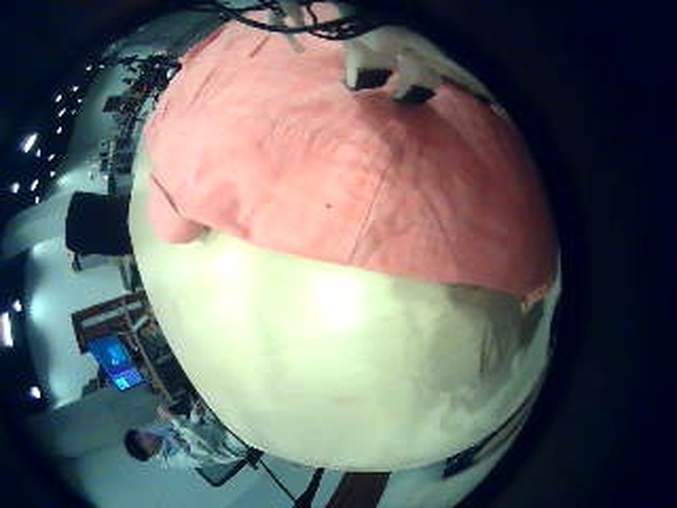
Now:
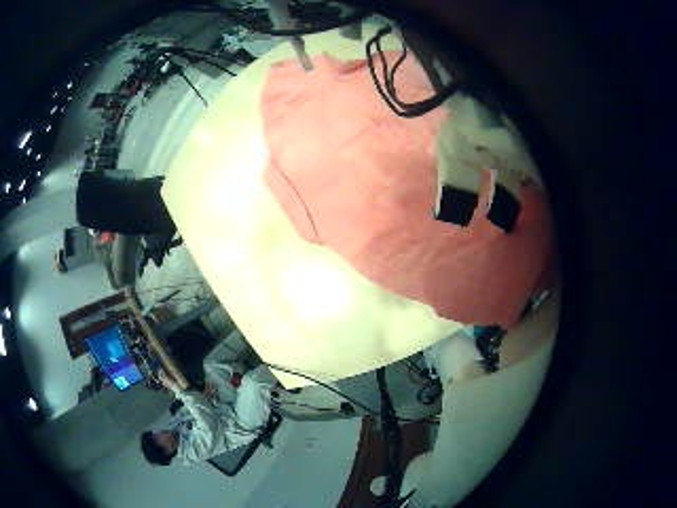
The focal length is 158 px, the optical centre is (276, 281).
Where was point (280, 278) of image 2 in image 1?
[199, 356]
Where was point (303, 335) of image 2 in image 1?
[234, 415]
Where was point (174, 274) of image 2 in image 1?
hidden
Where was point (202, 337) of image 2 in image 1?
hidden
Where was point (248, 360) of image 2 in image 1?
hidden
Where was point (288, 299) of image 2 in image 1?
[212, 379]
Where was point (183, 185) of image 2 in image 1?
[134, 221]
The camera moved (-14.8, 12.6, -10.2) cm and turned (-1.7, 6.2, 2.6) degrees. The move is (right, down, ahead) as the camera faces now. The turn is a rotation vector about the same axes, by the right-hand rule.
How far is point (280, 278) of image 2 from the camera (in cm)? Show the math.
Match in image 1: (199, 356)
Lens distortion: too large to triangulate
Depth ≈ 31.5 cm
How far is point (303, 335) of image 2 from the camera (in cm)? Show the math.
Match in image 1: (234, 415)
Lens distortion: too large to triangulate
Depth ≈ 33.1 cm
